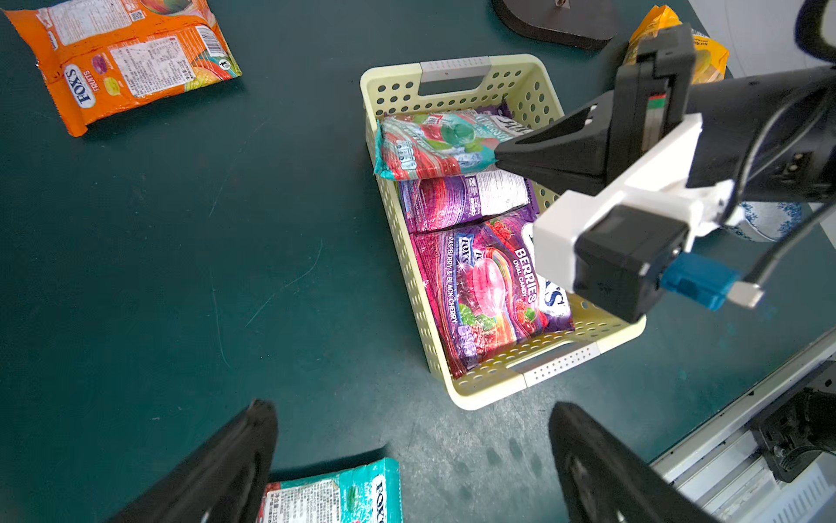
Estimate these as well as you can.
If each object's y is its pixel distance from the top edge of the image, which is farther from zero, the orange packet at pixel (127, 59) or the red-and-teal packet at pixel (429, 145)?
The red-and-teal packet.
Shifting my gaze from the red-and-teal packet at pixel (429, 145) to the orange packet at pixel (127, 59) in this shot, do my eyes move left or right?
Left.
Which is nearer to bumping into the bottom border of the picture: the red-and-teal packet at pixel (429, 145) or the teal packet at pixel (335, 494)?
The teal packet.
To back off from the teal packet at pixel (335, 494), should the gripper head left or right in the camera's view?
Right.
